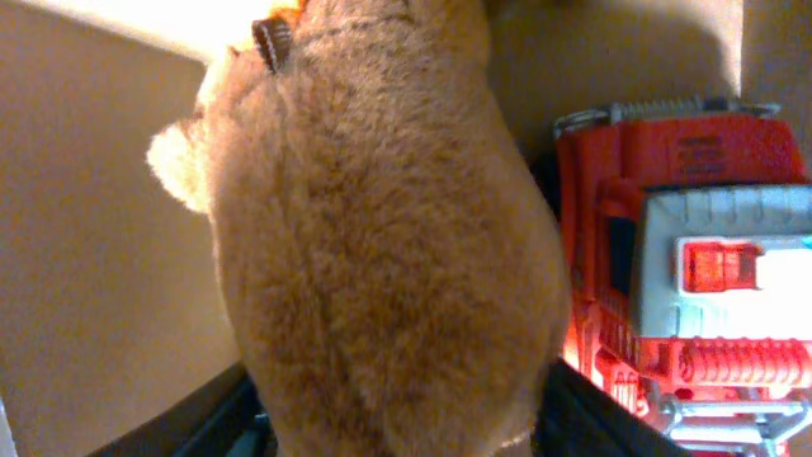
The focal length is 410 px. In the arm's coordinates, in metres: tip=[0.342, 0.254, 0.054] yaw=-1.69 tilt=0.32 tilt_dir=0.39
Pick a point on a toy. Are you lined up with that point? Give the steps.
Toy: at (343, 158)
Going straight down, the gripper lands at: (401, 378)
Error right in the picture ≈ -0.009 m
Error up in the picture ≈ 0.049 m
Picture right, in the arm's axes = (cos(yaw), sin(yaw)) = (cos(-1.69), sin(-1.69)) = (-0.119, -0.993)
Picture up, in the arm's axes = (-sin(yaw), cos(yaw)) = (0.993, -0.119)
Move = error right * picture right + error up * picture up = -0.009 * (-0.119, -0.993) + 0.049 * (0.993, -0.119) = (0.050, 0.003) m
Goal = tip + move = (0.342, 0.254) + (0.050, 0.003) = (0.392, 0.257) m
Distance to move = sqrt(0.050^2 + 0.003^2) = 0.050 m
Lined up (within 0.02 m)? 0.050 >= 0.02, so no
